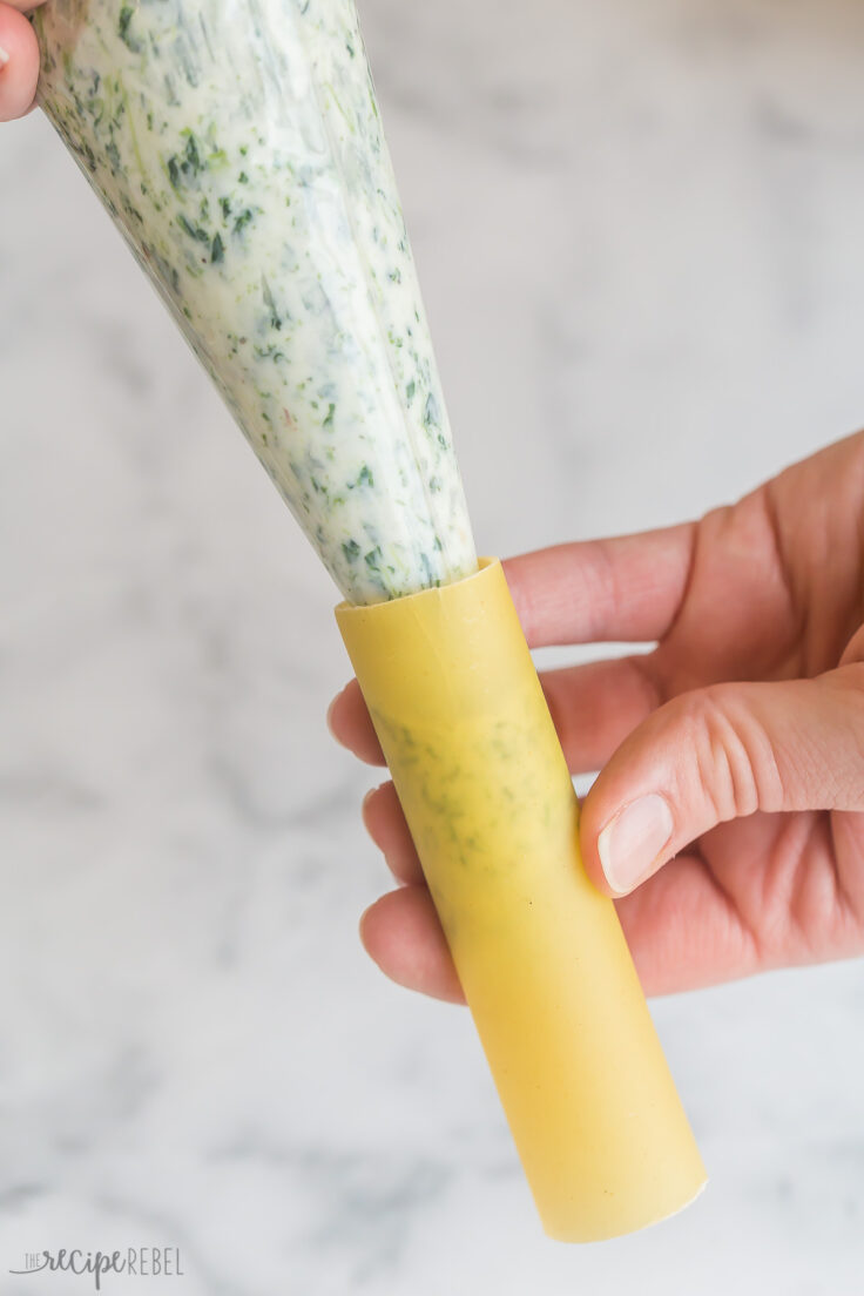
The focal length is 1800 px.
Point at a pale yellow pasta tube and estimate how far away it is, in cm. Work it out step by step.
Location: (522, 906)
Endpoints: (418, 595), (630, 1228)
Size in pixels = sqrt((630 - 418)**2 + (1228 - 595)**2) = 668 px
True size ~ 10.0 cm
Depth = focal length * true size / size in pixels = 1800 * 10.0 / 668 = 26.9 cm
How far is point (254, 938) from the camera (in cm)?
37.3
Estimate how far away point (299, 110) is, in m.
0.227
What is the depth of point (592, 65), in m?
0.383
